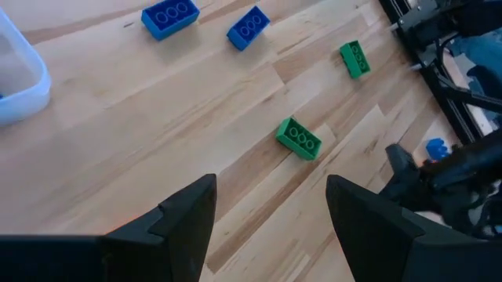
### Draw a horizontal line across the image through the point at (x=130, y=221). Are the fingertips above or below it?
In the image, the fingertips are above the point at (x=130, y=221).

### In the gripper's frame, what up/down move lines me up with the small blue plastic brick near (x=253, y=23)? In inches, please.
Move the gripper 3.7 inches up.

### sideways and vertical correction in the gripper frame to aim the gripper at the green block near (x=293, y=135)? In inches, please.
Move the gripper 1.9 inches right and 2.3 inches down.

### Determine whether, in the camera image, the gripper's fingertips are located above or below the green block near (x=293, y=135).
The gripper's fingertips appear below the green block near (x=293, y=135) in the camera image.

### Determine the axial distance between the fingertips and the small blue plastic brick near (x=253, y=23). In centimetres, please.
Around 30.9 centimetres to go.

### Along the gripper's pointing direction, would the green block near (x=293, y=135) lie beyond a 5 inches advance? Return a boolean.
true

